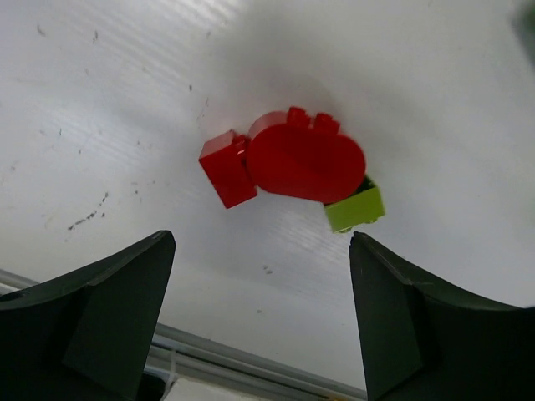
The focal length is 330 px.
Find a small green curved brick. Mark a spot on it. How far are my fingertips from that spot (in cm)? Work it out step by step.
Where the fingertips would meet: pixel (254, 240), depth ≈ 14.9 cm
Small green curved brick: pixel (363, 208), depth ≈ 18.3 cm
Ahead = object depth - fingertip depth = 18.3 - 14.9 = 3.4 cm
Right of the fingertips ≈ 5.9 cm
Down from the fingertips ≈ -1.4 cm
Straight-line distance = √(ahead² + right² + down²) = √(3.4² + 5.9² + (-1.4)²) = 7.0 cm
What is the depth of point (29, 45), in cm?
16.4
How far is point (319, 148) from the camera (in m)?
0.164
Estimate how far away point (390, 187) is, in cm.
21.3
